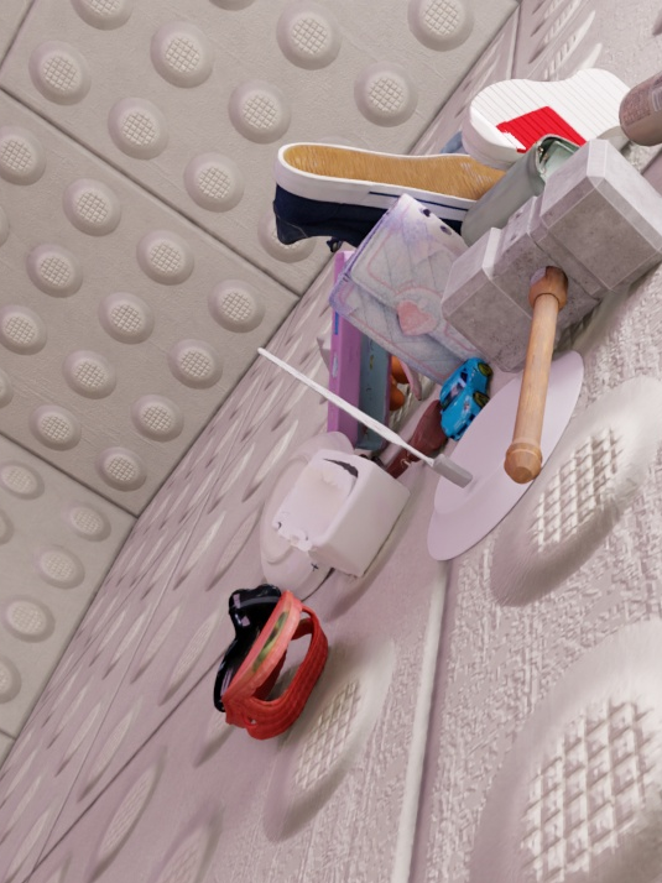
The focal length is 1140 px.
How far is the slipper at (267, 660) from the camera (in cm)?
92.5
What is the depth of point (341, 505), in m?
0.977
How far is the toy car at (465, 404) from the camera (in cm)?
100.0
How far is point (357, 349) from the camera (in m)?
1.188
